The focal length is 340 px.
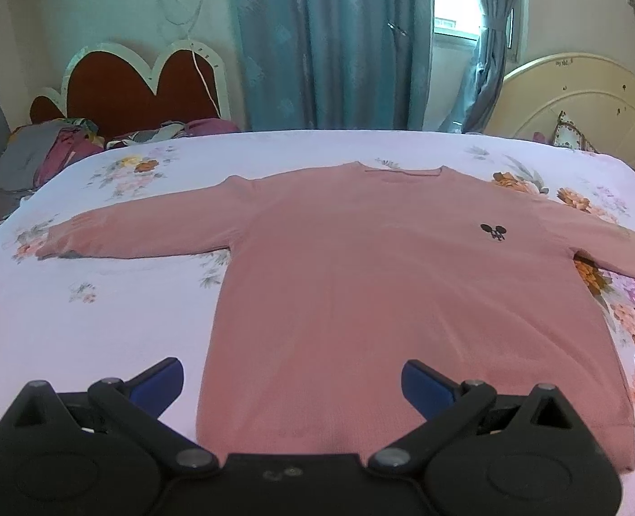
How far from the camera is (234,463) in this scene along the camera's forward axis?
0.180 ft

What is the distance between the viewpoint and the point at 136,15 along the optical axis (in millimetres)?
1205

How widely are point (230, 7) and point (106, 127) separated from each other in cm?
96.5

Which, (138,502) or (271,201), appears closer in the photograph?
(138,502)

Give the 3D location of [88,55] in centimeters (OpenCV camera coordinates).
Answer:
(-121.5, -115.2, 127.0)

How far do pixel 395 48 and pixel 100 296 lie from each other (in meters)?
1.444

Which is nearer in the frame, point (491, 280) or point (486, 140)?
point (491, 280)

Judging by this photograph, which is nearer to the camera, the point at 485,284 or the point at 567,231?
the point at 485,284

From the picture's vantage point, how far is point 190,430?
0.247m

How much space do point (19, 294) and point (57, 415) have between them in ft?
1.643

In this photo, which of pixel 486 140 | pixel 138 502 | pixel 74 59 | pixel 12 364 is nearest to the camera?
pixel 138 502

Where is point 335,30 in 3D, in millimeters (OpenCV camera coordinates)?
(97, -1012, 1244)

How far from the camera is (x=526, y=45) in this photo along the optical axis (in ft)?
3.964

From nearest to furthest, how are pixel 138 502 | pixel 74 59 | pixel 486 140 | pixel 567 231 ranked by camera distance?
pixel 138 502 < pixel 567 231 < pixel 486 140 < pixel 74 59

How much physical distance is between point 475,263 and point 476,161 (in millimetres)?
348

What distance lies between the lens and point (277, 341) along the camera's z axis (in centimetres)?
32.4

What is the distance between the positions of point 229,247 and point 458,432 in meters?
0.408

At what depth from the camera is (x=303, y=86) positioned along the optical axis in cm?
140.8

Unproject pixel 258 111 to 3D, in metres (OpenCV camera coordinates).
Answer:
(-0.275, -0.713, 1.501)

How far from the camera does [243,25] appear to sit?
1222 millimetres

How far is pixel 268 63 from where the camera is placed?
4.398 feet

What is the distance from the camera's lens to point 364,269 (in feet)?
1.324

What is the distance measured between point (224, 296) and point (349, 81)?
135.4 cm
